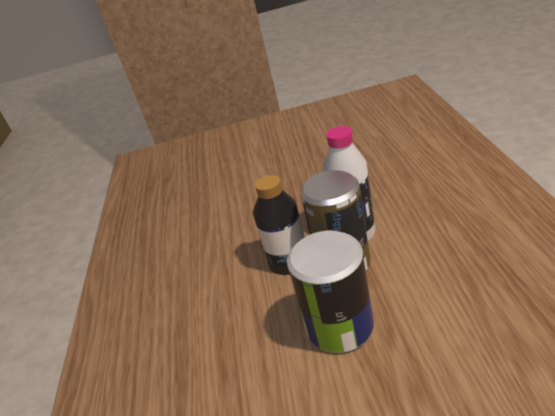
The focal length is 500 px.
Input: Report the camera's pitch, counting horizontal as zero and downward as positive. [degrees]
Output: 35
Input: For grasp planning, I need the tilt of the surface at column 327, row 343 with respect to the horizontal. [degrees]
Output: 90
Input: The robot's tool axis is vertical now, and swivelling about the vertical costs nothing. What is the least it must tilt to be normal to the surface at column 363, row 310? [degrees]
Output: 90
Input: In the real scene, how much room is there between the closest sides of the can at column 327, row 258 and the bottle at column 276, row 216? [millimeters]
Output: 69
